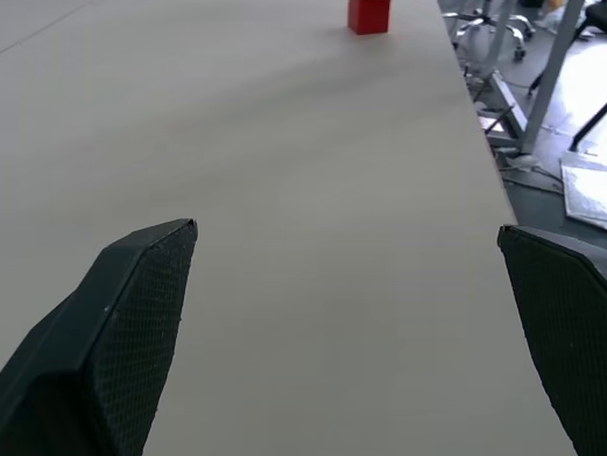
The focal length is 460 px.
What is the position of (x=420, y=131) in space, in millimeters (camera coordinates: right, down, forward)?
(72, -60, 280)

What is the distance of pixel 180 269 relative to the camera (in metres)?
0.09

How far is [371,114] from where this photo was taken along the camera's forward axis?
301mm

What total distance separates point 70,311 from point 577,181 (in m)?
1.65

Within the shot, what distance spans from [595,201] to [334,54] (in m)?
1.29

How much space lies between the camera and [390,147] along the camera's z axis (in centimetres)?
26.7

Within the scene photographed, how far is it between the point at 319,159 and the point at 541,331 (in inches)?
7.47

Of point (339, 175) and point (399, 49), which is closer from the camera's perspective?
point (339, 175)

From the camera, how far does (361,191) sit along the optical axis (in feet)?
0.77

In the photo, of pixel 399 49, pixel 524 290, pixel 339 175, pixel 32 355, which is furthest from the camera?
pixel 399 49

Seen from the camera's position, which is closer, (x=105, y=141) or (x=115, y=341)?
(x=115, y=341)

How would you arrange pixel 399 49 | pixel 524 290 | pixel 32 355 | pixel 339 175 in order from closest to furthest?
1. pixel 32 355
2. pixel 524 290
3. pixel 339 175
4. pixel 399 49

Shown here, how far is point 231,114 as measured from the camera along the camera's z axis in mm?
310

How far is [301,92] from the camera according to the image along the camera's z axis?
13.10 inches

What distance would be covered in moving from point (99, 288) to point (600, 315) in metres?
0.07

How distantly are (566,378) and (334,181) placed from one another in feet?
0.58

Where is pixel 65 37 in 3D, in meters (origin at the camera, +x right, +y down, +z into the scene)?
(-0.239, -0.191, 0.457)

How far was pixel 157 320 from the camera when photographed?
0.259 feet

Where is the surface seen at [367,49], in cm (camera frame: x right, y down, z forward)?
(5.6, -15.7, 39.5)

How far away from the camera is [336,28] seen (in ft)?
1.45

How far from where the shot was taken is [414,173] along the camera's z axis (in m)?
0.24

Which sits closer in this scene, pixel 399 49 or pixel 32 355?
pixel 32 355

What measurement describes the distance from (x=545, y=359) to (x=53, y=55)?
0.47m
